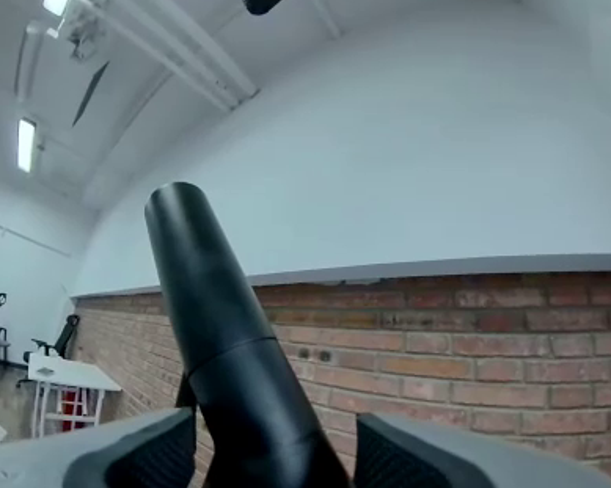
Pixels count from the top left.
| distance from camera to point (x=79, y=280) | 105.0 inches |
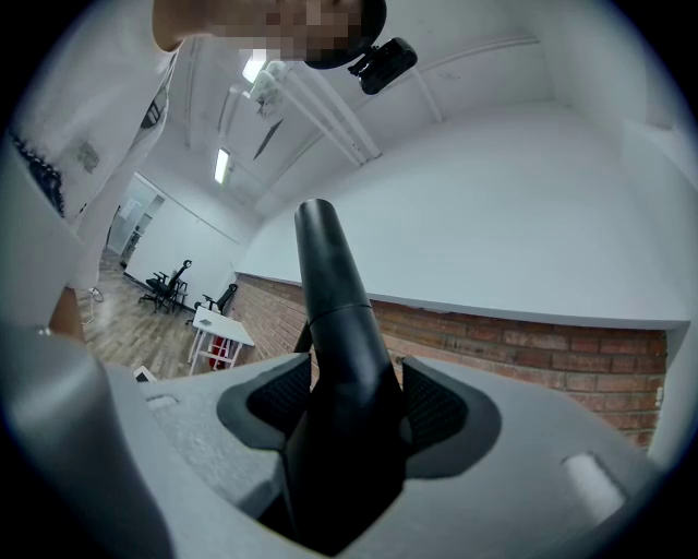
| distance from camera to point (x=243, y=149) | 81.1 inches |
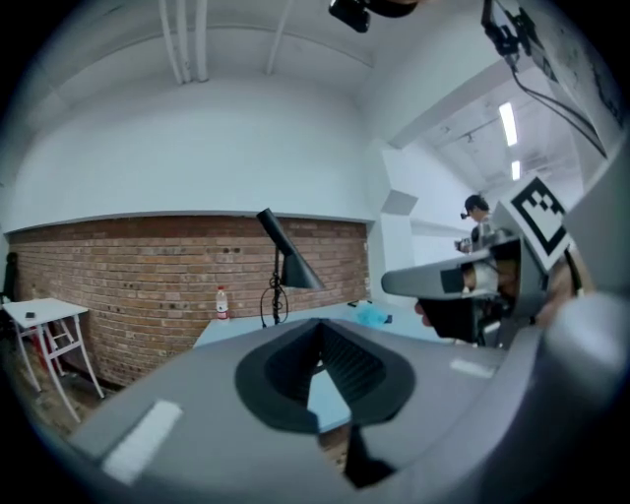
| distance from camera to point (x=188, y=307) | 28.6 inches |
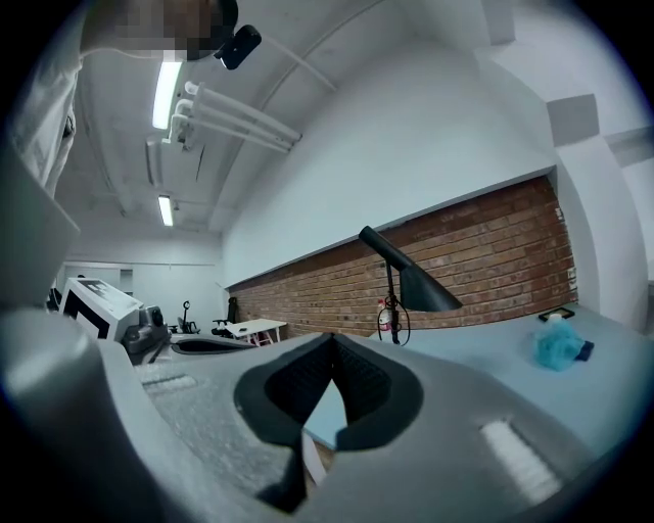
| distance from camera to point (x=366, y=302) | 42.6 inches |
